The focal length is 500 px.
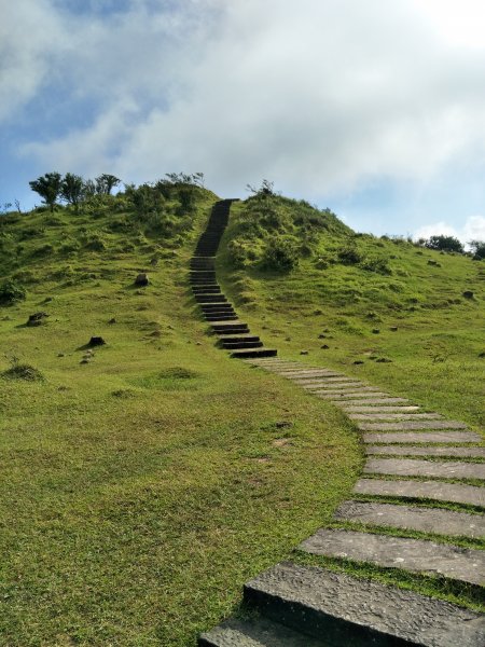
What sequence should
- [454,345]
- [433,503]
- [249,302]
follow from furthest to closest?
[249,302] > [454,345] > [433,503]

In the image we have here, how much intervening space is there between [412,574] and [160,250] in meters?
23.0

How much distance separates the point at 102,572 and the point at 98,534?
19.8 inches

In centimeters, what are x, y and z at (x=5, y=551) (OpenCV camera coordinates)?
(-161, 155, 344)

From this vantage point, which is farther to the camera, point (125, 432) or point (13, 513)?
point (125, 432)

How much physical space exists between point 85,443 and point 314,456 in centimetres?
250

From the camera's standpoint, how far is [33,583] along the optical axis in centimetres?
305

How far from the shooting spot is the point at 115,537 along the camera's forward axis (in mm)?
3541

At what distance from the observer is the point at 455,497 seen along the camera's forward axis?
12.3ft

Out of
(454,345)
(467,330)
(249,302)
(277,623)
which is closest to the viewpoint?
(277,623)

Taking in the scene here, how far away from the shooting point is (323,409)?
21.9 ft

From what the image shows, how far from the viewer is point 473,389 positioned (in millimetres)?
7551

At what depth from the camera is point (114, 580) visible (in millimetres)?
3025

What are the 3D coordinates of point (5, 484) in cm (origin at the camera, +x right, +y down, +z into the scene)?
(-212, 145, 452)

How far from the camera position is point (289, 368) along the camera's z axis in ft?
33.3

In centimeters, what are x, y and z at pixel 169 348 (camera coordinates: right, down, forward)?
(-183, 64, 1267)

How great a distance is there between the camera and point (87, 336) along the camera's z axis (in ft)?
45.4

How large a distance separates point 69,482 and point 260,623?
254cm

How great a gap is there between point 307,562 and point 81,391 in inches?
220

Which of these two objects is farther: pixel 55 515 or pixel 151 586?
pixel 55 515

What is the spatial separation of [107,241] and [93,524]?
23604 millimetres

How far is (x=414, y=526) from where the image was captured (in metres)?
3.34

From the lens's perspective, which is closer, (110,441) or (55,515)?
(55,515)
